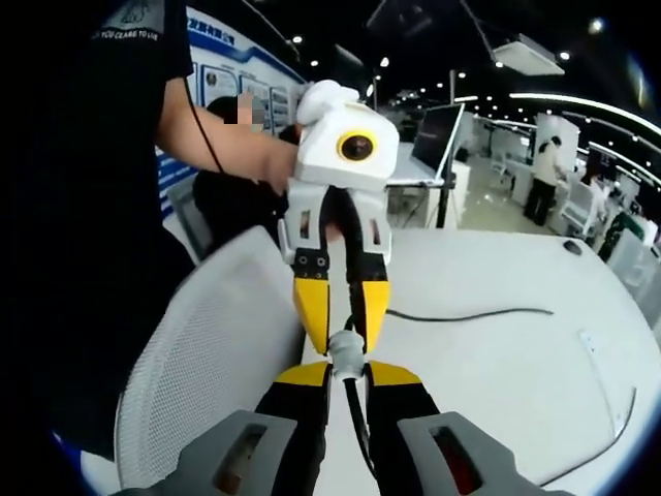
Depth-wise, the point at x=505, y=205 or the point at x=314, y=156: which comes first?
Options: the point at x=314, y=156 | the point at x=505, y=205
the point at x=314, y=156
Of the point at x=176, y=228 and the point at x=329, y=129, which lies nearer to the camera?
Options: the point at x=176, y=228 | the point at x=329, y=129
the point at x=329, y=129
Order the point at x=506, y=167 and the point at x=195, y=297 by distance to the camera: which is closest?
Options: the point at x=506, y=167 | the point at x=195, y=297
the point at x=195, y=297
